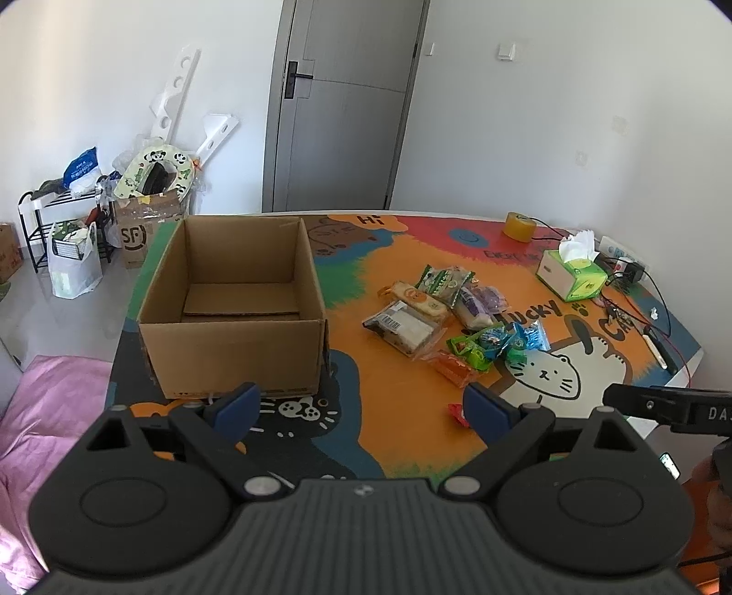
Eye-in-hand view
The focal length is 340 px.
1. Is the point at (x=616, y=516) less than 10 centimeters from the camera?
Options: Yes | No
Yes
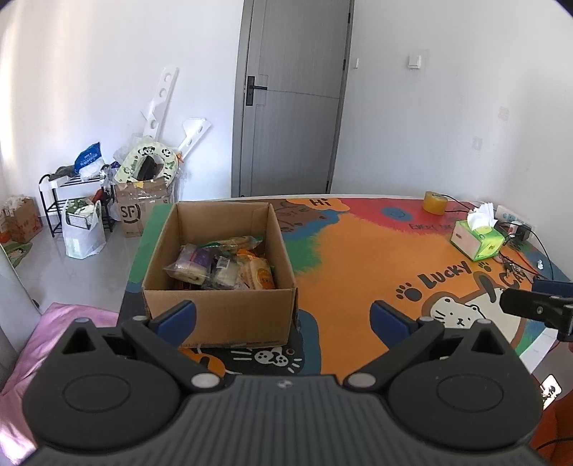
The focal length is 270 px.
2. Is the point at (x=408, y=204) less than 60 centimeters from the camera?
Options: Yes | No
No
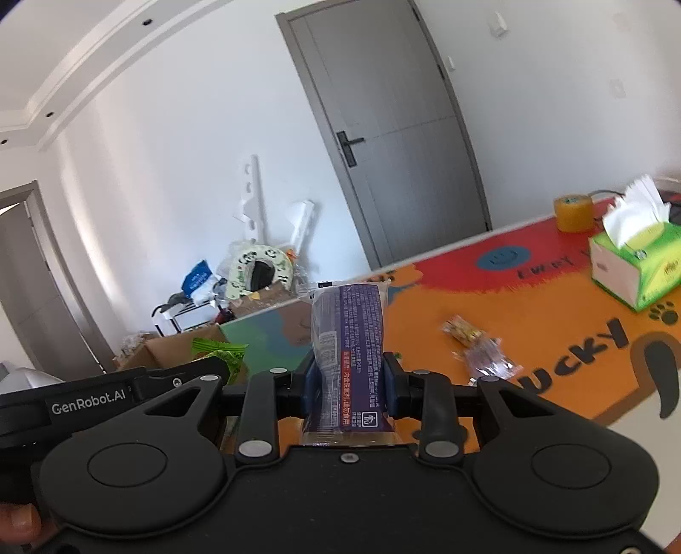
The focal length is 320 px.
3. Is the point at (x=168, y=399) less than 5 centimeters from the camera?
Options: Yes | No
No
